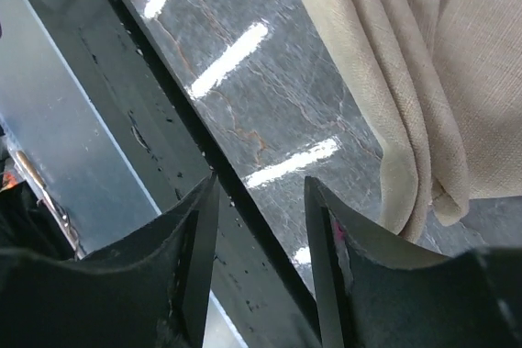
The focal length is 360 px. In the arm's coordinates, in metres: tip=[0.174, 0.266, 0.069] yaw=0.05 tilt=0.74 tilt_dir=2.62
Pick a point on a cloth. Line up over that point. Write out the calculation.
Cloth: at (434, 9)
Where the gripper would land: (329, 132)
Offset right in the picture ~ 0.041 m
Offset up in the picture ~ 0.067 m
Picture right, in the arm's axes = (cos(yaw), sin(yaw)) = (cos(0.05), sin(0.05)) = (0.999, 0.050)
Picture up, in the arm's axes = (-sin(yaw), cos(yaw)) = (-0.050, 0.999)
Move = offset right * picture right + offset up * picture up = 0.041 * (0.999, 0.050) + 0.067 * (-0.050, 0.999) = (0.038, 0.069) m
Goal = tip + move = (0.174, 0.266) + (0.038, 0.069) = (0.212, 0.335) m
Distance to move = sqrt(0.038**2 + 0.069**2) = 0.079 m
Already lined up (within 0.02 m)? 0.079 >= 0.02, so no
